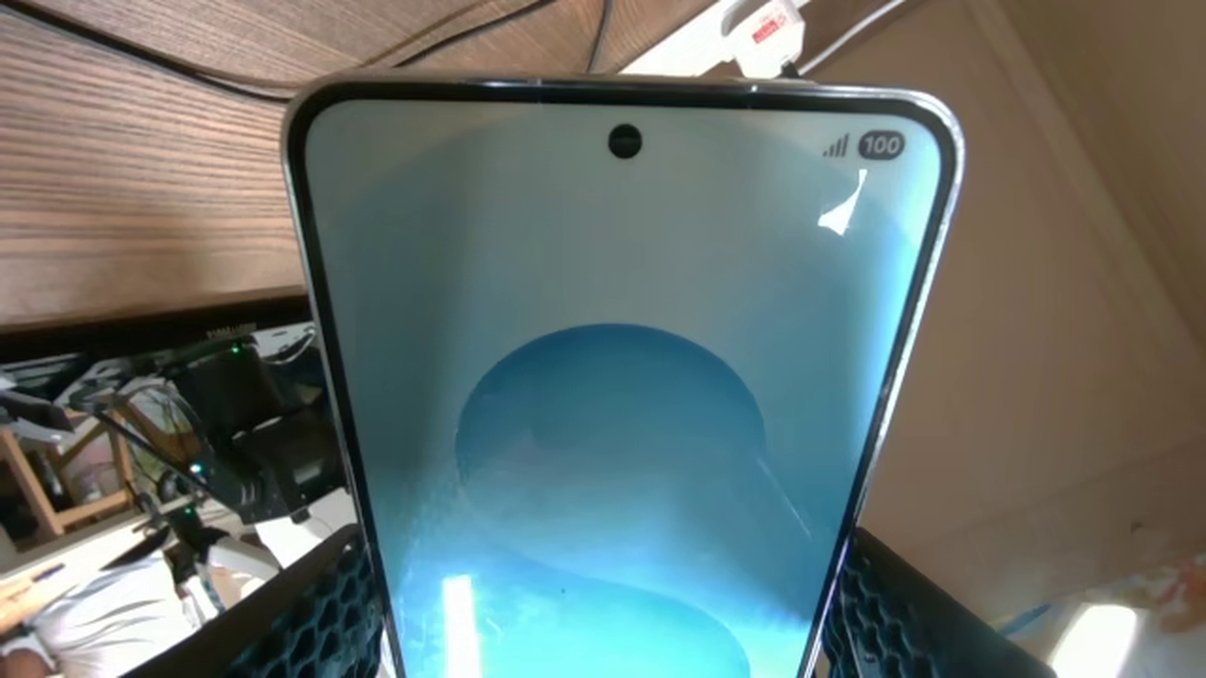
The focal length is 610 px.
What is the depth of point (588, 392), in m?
0.079
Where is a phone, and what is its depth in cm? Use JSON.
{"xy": [622, 255], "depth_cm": 7.0}
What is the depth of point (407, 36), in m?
0.288
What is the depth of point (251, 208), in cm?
36.0
